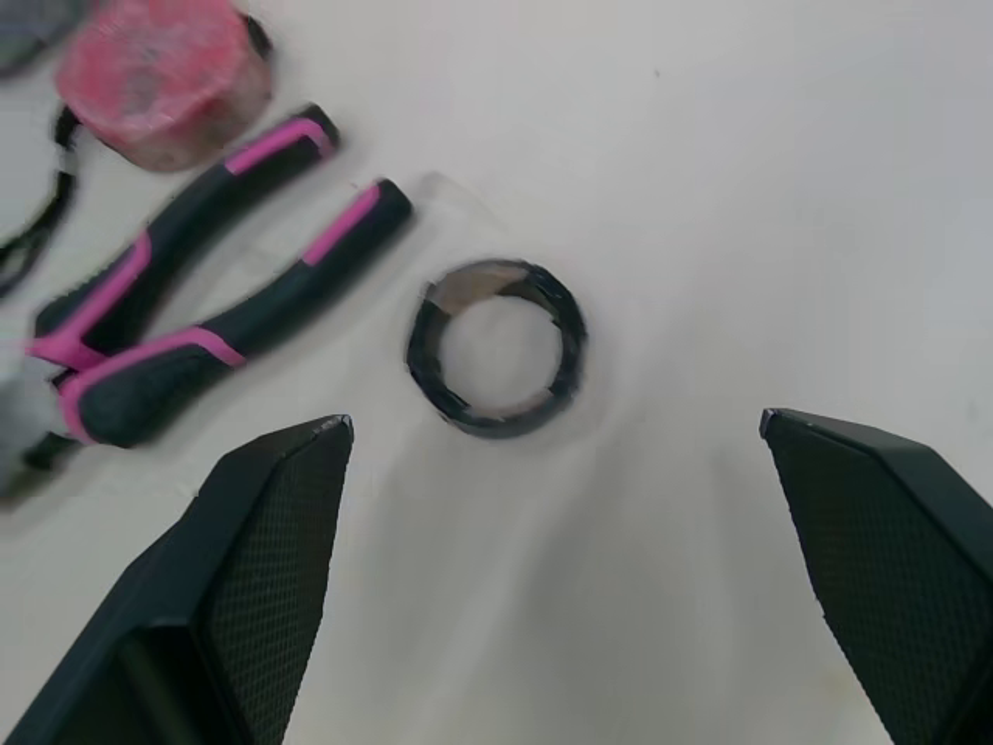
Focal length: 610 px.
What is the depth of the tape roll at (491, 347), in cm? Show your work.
Real span: about 4.2 cm
Endpoints: (411, 335), (582, 361)
Span in the image = sqrt((582 - 411)^2 + (361 - 335)^2) = 173 px
Distance from the camera = focal length * real span / span in the image = 610 * 4.2 / 173 = 14.8 cm
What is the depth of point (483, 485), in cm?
14.6
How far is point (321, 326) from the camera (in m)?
0.166
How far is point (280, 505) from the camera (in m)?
0.071
